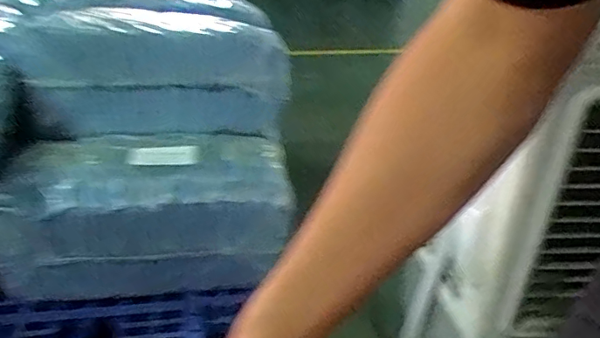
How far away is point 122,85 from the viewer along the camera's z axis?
111.9 cm

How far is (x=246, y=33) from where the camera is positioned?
1.179m

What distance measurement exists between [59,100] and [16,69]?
97 mm

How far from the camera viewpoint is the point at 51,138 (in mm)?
1066

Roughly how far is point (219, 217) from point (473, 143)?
29.65 inches

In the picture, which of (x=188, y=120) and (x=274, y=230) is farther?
(x=188, y=120)

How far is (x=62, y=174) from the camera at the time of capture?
1009mm

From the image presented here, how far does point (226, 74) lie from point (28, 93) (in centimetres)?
40.2

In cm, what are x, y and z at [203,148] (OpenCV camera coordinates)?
(-20.8, -4.3, 112.5)

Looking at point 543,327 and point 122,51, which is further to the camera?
point 122,51

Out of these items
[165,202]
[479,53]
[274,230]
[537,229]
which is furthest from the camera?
[274,230]

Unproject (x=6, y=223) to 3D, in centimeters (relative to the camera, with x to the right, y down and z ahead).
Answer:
(-50.8, 9.4, 91.0)

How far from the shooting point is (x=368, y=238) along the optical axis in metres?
0.321

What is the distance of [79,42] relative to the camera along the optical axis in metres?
1.084

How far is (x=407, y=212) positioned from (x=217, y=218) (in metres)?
0.728

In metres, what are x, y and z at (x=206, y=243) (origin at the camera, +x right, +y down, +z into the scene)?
(-0.183, 0.145, 1.026)

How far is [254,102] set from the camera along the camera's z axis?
1221mm

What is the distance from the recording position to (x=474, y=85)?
11.52 inches

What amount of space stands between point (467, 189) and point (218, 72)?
0.924 m

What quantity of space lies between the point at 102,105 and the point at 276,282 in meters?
0.904

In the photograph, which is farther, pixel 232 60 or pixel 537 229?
pixel 232 60

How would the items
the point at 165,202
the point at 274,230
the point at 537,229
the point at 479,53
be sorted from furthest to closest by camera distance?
the point at 274,230 > the point at 165,202 > the point at 537,229 > the point at 479,53

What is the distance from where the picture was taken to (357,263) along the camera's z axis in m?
0.322
